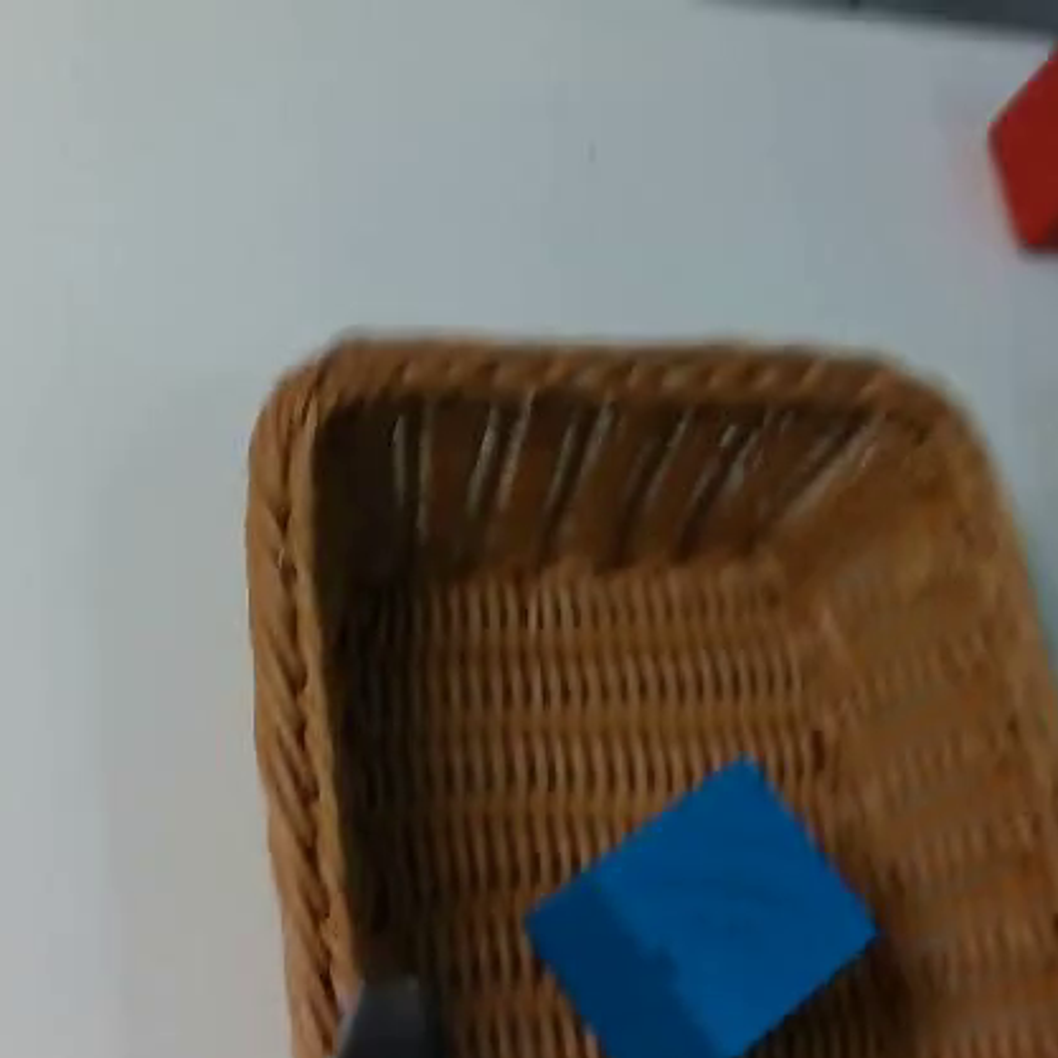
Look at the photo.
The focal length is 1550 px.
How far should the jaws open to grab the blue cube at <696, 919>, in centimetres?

7 centimetres.

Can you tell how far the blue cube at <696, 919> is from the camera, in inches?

14 inches.

